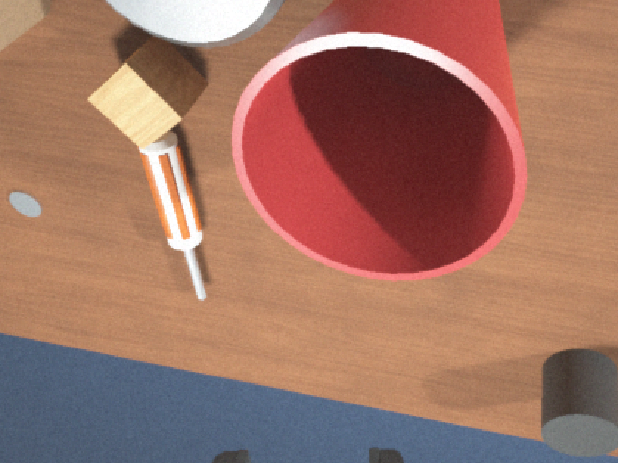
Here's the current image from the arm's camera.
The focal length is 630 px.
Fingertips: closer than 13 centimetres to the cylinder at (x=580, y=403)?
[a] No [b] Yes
[a] No
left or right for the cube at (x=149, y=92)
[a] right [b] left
[b] left
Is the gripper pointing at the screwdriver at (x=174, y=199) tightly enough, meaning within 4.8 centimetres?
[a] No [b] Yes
[a] No
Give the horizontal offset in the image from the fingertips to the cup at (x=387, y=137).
right 1.5 centimetres
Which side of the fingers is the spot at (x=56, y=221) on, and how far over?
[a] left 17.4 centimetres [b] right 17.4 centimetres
[a] left 17.4 centimetres
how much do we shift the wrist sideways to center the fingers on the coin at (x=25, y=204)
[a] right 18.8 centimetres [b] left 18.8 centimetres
[b] left 18.8 centimetres
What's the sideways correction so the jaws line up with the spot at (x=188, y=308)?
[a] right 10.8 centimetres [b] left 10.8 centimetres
[b] left 10.8 centimetres
